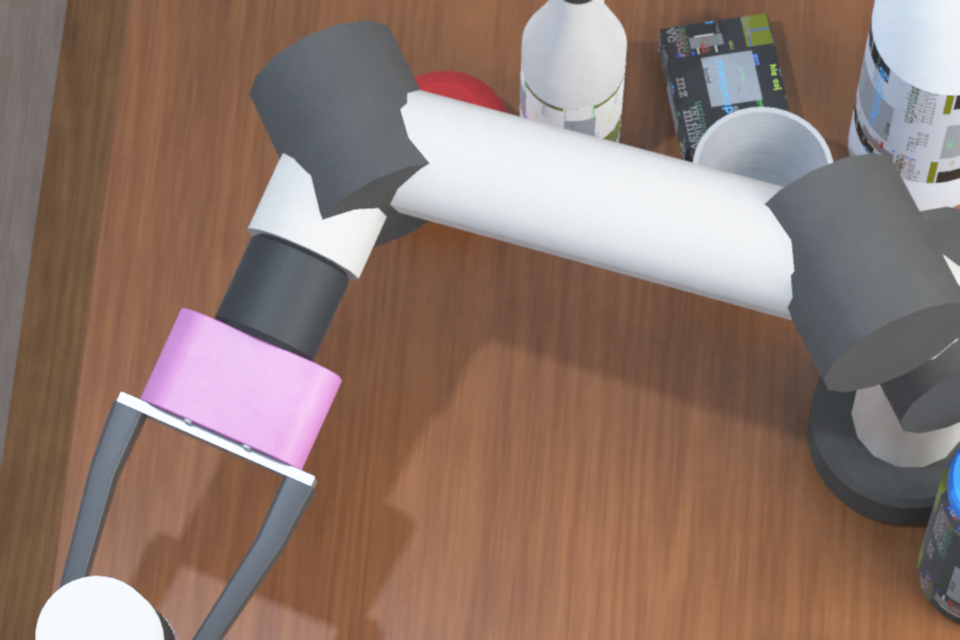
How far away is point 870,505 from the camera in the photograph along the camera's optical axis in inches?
92.74

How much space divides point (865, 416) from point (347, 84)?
0.374m

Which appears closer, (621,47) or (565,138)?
(565,138)

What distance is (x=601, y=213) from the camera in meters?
2.134

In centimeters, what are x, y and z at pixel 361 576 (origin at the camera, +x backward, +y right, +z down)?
(-236.1, -6.8, 14.8)

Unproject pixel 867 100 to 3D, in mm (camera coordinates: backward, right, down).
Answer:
(-2383, 225, -127)

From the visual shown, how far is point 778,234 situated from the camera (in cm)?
210.9

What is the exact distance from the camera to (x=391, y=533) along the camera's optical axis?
7.780 ft

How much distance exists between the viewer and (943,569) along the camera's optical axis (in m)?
2.294

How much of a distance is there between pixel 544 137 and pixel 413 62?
13.84 inches

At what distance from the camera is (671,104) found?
247.6cm

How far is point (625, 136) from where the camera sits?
97.44 inches

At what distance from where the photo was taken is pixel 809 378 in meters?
2.412

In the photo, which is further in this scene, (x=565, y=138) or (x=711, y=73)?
(x=711, y=73)

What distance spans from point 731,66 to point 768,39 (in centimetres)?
2.9

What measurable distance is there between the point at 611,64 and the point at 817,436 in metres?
0.246

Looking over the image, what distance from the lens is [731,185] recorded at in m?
2.130

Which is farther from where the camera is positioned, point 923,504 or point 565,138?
point 923,504

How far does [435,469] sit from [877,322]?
15.58 inches

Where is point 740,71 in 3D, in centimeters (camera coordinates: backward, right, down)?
(-246.3, 15.6, -14.9)

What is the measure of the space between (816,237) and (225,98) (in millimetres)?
514
